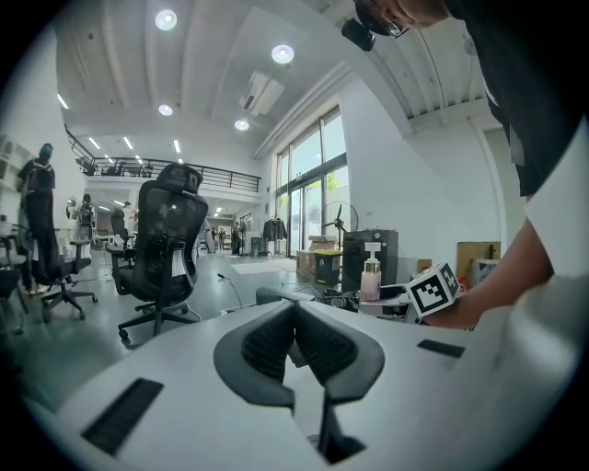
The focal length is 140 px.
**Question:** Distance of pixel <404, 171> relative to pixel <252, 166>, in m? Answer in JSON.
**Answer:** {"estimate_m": 6.60}

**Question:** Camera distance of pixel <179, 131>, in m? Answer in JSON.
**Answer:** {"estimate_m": 4.28}

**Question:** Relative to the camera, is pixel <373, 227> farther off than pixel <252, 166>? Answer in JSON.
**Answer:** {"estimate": false}

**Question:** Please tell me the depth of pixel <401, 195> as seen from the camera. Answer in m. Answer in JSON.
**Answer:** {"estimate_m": 1.97}

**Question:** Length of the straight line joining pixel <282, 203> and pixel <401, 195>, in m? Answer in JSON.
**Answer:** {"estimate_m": 4.42}

